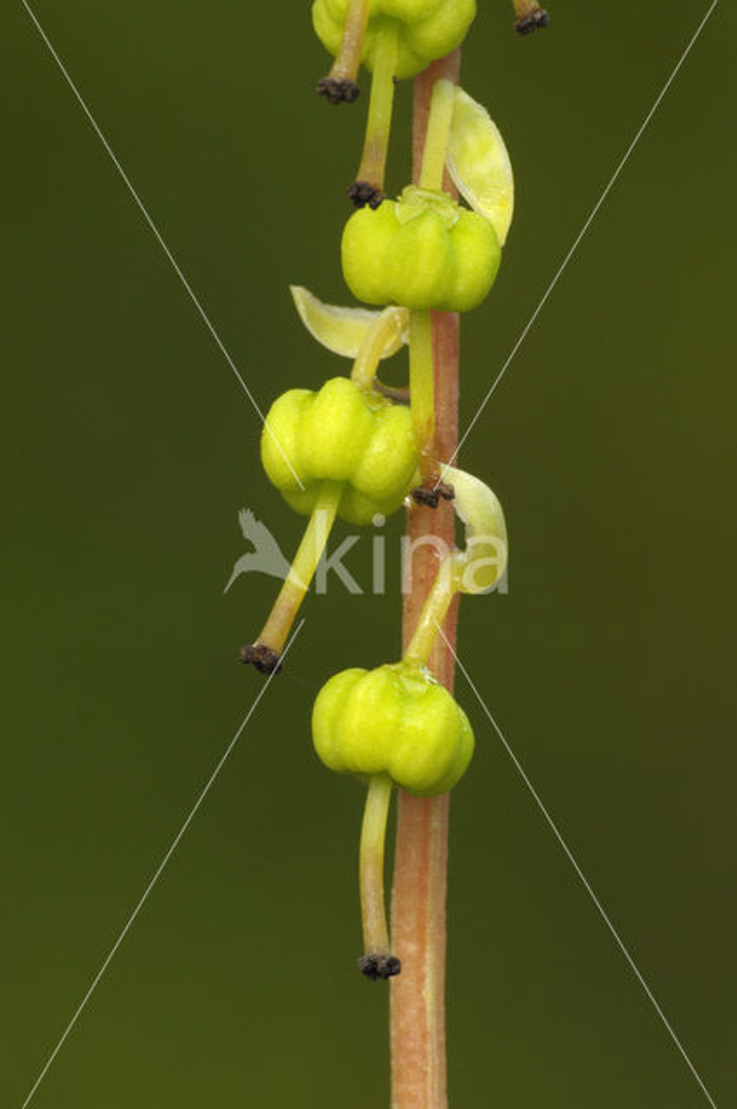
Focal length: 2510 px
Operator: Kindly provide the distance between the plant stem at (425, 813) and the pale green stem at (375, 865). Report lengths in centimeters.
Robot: approx. 0.4 cm
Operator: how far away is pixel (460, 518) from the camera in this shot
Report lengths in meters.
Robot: approx. 0.095 m
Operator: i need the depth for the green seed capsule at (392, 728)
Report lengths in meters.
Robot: approx. 0.091 m
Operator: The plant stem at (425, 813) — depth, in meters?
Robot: approx. 0.093 m
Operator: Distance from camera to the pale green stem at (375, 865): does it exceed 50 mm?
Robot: yes
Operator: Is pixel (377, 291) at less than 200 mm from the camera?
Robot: yes
